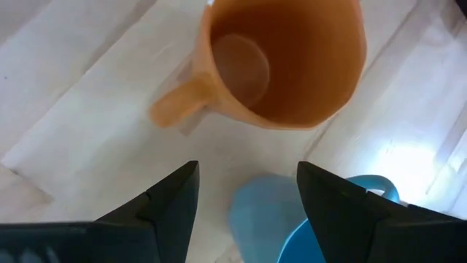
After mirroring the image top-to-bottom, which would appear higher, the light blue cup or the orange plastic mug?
the light blue cup

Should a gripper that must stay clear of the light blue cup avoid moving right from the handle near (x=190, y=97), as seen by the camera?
yes

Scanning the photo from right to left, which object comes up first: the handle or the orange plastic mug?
the orange plastic mug

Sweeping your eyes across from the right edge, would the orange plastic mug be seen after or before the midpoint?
before

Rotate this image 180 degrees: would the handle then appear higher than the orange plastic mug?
yes

